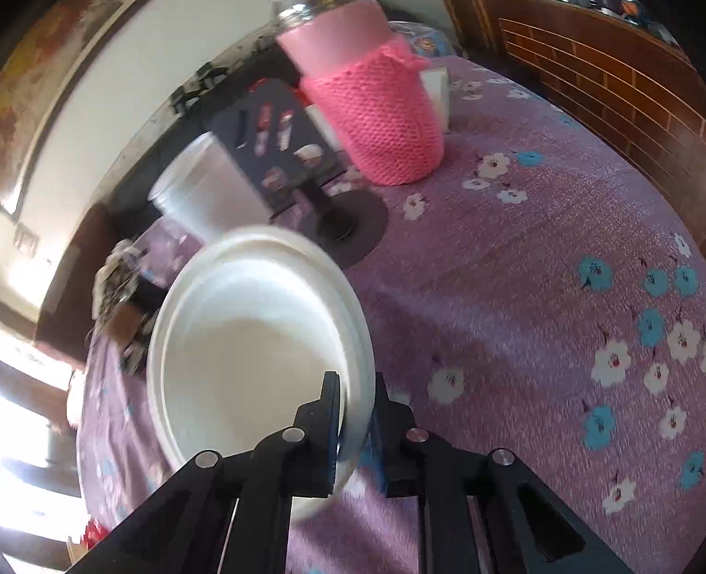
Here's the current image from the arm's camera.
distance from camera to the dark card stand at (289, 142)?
About 6.3 in

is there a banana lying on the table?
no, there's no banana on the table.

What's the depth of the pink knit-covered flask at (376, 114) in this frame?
About 6.0 in

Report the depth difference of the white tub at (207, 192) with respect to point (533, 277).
About 2.9 in

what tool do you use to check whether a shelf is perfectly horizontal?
a spirit level

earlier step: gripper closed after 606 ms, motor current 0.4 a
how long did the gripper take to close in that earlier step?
606 ms

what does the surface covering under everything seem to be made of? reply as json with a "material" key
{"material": "fabric"}

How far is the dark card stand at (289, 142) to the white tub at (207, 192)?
About 3.8 in

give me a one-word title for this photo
tabletop

